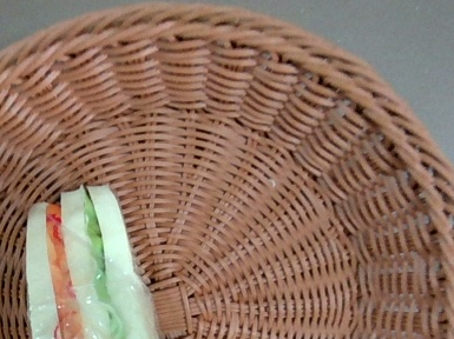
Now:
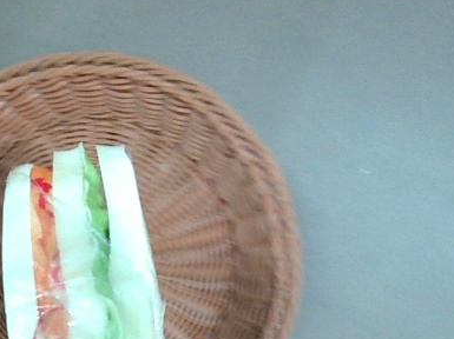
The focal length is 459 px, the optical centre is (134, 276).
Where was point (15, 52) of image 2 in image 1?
[68, 10]
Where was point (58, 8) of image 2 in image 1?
out of view
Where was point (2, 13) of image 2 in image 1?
out of view
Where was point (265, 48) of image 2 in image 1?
[415, 31]
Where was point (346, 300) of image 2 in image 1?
out of view
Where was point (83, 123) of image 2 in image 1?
[160, 114]
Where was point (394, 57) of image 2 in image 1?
out of view
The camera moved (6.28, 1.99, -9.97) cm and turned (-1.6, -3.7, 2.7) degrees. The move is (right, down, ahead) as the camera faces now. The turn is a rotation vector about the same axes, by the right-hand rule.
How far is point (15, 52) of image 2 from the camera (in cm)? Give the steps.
Match in image 1: (68, 10)
Lens distortion: small
With the camera's turn undone = (68, 10) rotated by (1.6, 3.7, -2.7) degrees = (84, -2)
Disparity in x = 84 - 15 = 69 px
Pixels from centre = 84 - 134 = -50 px
Depth = (focal length * move right - pixels from centre * move ahead) / disparity = (459 * 6.28 - (-50) * (-9.97)) / 69 = (2882.52 - 498.5) / 69 = 2384.02 / 69 = 34.6 cm
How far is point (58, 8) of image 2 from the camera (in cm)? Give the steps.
Match in image 1: out of view, so can't triangulate
Depth by eye ~ 33.5 cm
